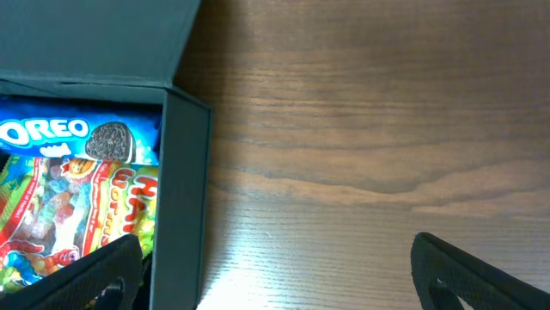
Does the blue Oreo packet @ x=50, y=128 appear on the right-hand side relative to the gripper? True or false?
False
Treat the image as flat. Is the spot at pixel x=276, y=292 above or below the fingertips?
Below
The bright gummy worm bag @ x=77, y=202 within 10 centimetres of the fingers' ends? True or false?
False
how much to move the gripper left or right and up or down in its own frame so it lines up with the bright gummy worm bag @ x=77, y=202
Left: 16.4 centimetres / down: 6.3 centimetres
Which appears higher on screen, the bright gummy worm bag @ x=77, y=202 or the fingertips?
The bright gummy worm bag @ x=77, y=202
